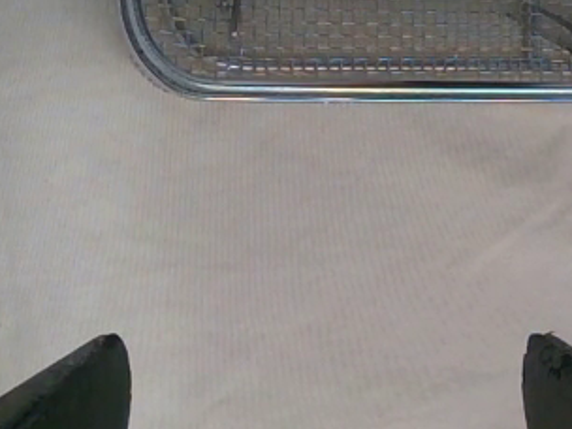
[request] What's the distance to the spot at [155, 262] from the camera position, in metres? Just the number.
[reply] 0.306
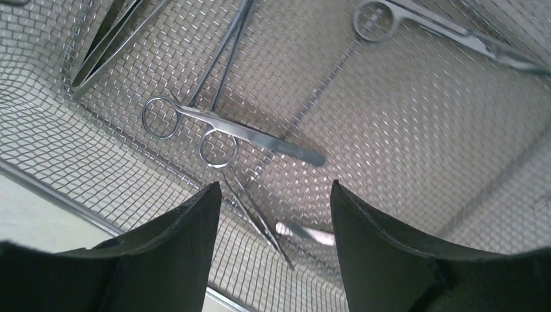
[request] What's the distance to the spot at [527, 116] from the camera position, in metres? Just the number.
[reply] 0.194
